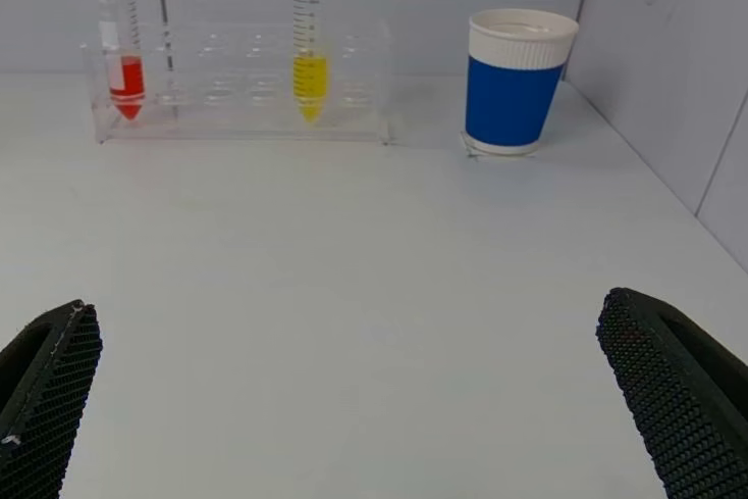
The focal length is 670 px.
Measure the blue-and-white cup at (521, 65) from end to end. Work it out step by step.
Actual size: about 11.0 cm
Opposite edges: (518, 154), (524, 9)
Size in the image = sqrt((524 - 518)^2 + (154 - 9)^2) = 145 px
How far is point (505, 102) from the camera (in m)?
0.487
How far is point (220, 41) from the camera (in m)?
0.654
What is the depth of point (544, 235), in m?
0.424
